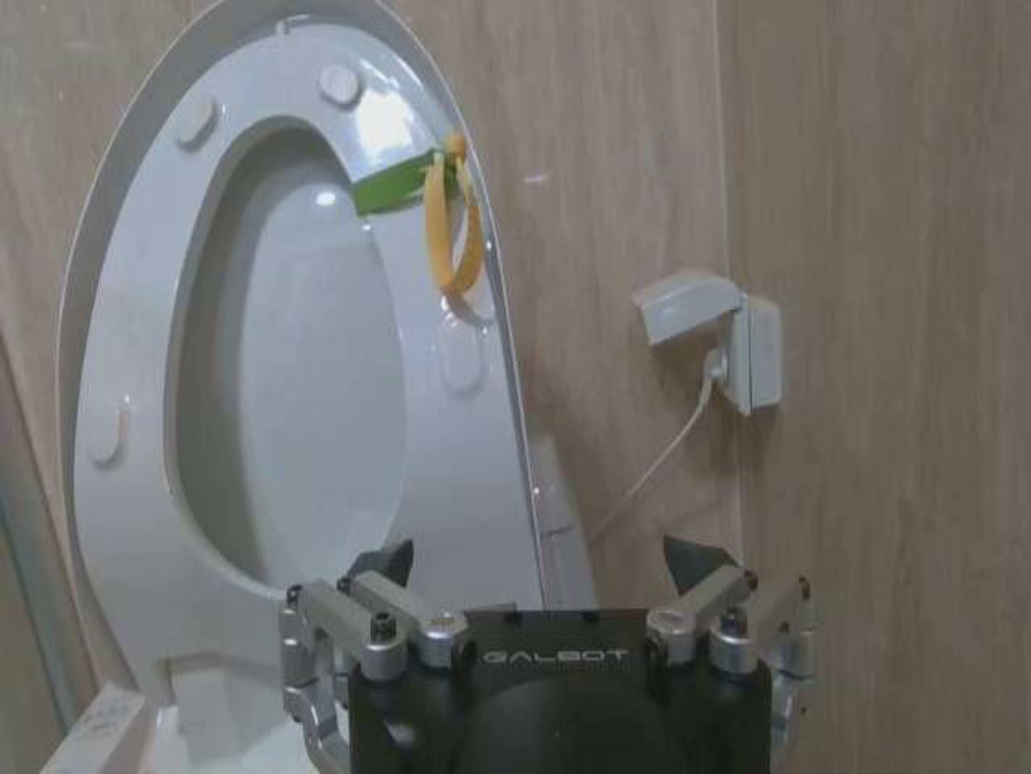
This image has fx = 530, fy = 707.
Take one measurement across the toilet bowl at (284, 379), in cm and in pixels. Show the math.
True size ≈ 37.1 cm
Opposite edges: (62, 441), (507, 319)
Size in pixels = √((507 - 62)² + (441 - 319)²) = 461 px
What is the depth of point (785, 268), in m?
0.580
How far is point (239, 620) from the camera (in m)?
0.445
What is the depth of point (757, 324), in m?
0.600
